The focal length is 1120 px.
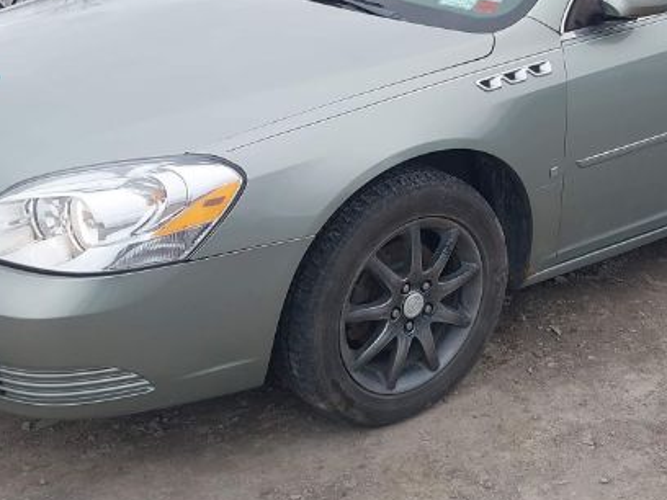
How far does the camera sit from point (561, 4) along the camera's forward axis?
335 cm

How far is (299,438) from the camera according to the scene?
3245mm

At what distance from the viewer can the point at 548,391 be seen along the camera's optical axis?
3.45 m

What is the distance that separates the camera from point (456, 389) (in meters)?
3.45

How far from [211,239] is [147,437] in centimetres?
79

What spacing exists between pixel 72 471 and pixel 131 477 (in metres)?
0.17

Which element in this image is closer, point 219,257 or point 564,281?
point 219,257

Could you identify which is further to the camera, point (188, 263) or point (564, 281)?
point (564, 281)

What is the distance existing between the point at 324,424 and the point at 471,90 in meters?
1.05

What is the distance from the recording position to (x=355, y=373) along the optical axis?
3150mm

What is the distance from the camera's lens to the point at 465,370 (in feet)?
11.2

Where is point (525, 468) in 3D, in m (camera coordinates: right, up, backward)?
(0.52, -0.59, -3.08)

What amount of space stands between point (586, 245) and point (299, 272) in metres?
1.12

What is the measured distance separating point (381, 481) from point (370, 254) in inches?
23.8

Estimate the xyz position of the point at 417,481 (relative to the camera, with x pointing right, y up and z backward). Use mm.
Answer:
(228, -614, -3046)

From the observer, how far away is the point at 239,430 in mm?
3298

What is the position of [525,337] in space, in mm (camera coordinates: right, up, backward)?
(647, -295, -3773)

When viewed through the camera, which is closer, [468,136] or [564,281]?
[468,136]

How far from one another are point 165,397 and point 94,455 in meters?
0.42

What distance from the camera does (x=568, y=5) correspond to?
336cm

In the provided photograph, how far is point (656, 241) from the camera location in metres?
4.08
